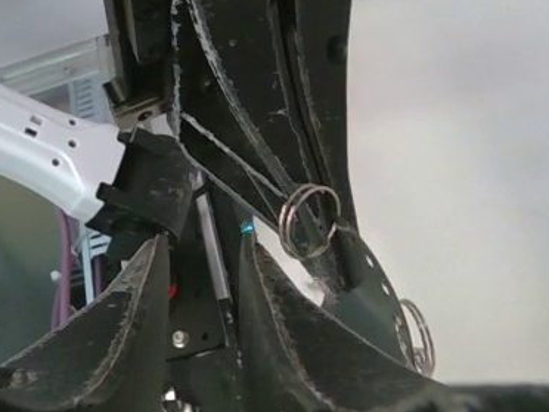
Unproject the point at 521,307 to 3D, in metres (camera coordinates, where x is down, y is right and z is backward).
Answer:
(0.079, 0.190, -0.520)

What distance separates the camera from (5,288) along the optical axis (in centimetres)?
59.1

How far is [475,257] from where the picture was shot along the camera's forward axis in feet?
1.79

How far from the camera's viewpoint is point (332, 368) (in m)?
0.08

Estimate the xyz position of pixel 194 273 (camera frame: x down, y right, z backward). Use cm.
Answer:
(6.0, -7.3, -56.8)

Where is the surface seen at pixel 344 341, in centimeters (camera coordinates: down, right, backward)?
(1.9, 0.9, -9.1)

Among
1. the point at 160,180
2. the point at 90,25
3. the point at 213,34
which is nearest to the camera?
the point at 213,34

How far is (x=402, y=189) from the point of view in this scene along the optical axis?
58.5 centimetres

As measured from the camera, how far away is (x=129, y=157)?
0.46m

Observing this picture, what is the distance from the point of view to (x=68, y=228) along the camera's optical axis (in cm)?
61.0

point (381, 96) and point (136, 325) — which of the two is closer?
point (136, 325)

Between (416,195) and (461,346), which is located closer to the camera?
(461,346)

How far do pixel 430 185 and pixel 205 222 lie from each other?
206 mm

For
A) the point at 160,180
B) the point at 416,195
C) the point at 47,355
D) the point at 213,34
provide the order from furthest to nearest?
1. the point at 416,195
2. the point at 160,180
3. the point at 213,34
4. the point at 47,355

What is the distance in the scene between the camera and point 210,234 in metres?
0.59

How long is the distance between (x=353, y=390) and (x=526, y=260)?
50.5 cm

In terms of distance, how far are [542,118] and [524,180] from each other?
70 mm

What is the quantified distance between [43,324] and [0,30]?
1.143 ft

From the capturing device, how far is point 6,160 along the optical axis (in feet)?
1.41

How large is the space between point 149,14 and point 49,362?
0.378 ft

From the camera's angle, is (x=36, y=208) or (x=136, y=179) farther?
(x=36, y=208)

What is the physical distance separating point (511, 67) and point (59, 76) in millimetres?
490

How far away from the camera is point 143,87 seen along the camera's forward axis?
0.21 meters
